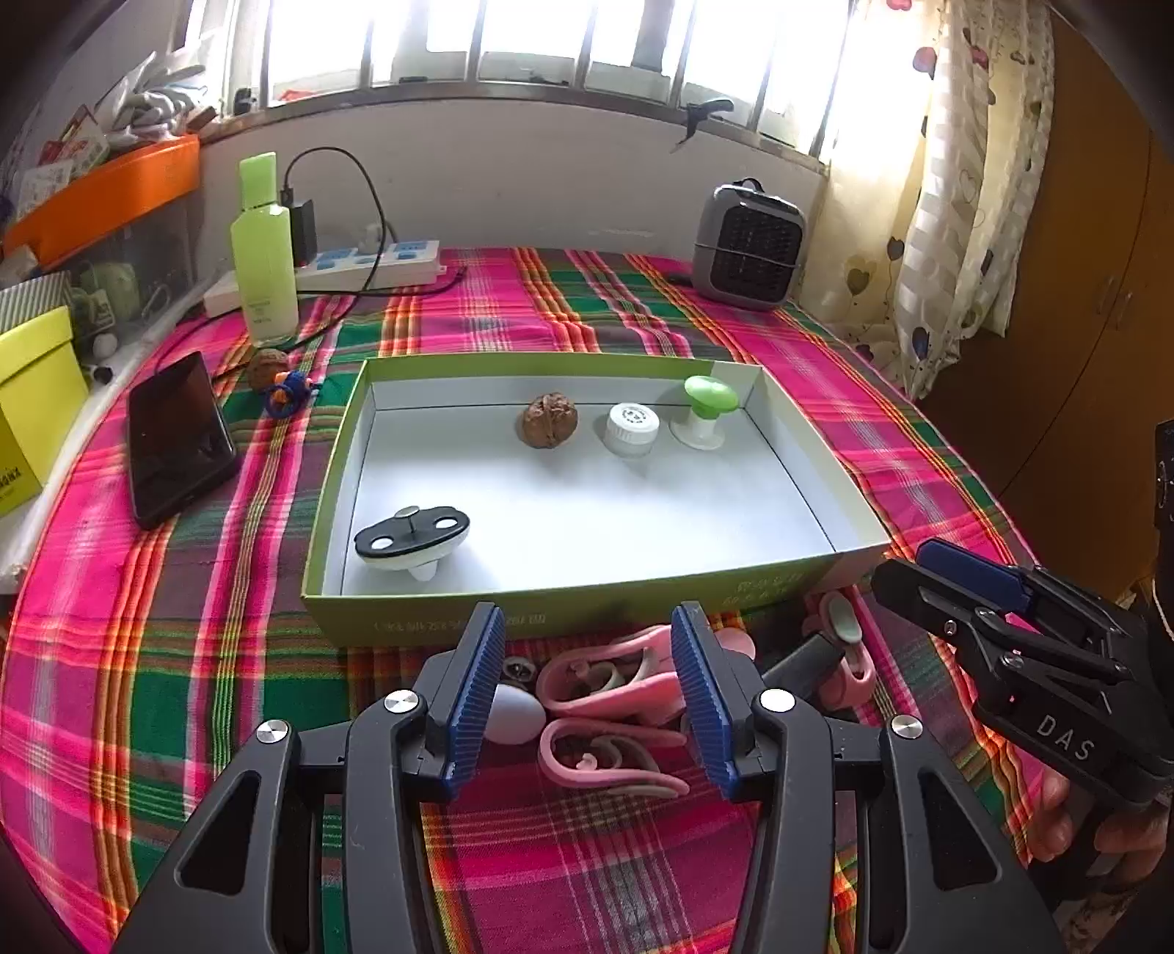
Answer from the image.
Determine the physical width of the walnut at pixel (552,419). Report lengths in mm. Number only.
28
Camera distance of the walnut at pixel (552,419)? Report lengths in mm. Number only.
219
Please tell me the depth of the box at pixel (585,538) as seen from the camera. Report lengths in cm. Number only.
19.8
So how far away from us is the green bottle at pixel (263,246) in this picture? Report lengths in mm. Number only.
224
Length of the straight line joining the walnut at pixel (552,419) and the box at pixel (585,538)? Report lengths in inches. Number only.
2.4
